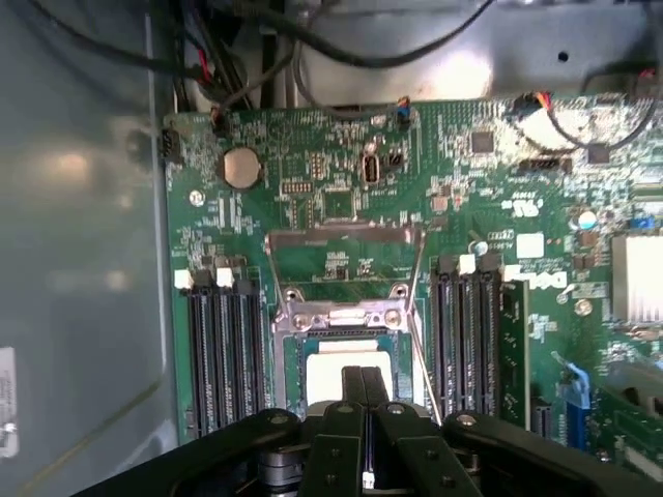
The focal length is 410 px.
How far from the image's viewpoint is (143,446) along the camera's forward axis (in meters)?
0.185

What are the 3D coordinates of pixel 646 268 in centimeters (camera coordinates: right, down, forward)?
(15.3, 0.8, 19.5)

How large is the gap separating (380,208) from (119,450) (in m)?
0.158

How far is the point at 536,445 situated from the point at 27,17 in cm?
18.0

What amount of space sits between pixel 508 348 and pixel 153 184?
0.628 feet

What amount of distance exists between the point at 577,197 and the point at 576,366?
8.4cm

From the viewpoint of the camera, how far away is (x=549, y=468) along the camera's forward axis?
0.080m

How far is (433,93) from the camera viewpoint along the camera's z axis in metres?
0.217

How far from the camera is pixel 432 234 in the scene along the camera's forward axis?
207mm

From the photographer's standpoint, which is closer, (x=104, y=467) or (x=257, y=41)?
(x=104, y=467)

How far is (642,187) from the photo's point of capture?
204 mm

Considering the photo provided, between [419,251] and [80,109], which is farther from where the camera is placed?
[419,251]

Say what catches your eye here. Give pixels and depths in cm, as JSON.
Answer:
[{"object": "CPU", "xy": [329, 371], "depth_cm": 20.3}, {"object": "metal plate", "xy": [341, 236], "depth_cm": 20.9}]

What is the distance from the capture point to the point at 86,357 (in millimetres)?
145

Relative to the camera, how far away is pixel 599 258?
0.205 metres

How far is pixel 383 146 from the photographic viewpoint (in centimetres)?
20.7

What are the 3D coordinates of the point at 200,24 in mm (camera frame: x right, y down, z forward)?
(-67, -117, 206)
